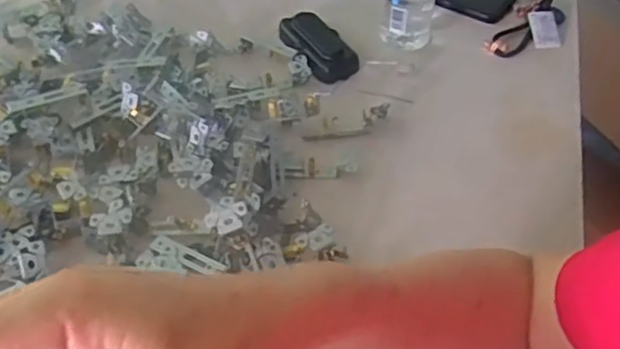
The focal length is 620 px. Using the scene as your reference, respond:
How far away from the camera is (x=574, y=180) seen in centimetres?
57.0

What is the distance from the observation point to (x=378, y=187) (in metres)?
0.572

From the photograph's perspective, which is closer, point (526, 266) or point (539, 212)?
point (526, 266)

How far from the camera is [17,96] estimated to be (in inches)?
24.33

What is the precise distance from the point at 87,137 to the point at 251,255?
214mm

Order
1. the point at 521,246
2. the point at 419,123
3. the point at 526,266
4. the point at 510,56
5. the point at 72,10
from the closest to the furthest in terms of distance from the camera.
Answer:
the point at 526,266, the point at 521,246, the point at 419,123, the point at 510,56, the point at 72,10

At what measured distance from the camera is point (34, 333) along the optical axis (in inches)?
8.21

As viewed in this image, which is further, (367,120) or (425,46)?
(425,46)

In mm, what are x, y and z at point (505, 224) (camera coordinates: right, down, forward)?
(178, 45, 557)

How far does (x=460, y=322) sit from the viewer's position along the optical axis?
13.35 inches

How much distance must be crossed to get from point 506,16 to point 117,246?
51.4 centimetres

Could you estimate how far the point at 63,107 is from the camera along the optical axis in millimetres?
631

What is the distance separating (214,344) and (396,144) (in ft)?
1.337

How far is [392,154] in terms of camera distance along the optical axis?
596 millimetres

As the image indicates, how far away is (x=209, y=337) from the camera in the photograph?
22.6 centimetres

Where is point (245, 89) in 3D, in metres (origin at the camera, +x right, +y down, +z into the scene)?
(-0.065, -0.088, 0.636)

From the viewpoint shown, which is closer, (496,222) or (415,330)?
(415,330)

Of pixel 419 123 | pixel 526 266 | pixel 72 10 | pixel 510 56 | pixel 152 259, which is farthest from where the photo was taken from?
pixel 72 10

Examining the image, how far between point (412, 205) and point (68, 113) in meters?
0.351

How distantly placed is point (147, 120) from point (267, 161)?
0.128 metres

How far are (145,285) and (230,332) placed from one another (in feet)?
0.117

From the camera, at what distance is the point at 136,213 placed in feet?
1.753

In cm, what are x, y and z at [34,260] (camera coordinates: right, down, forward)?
(-21.1, 6.6, 49.1)
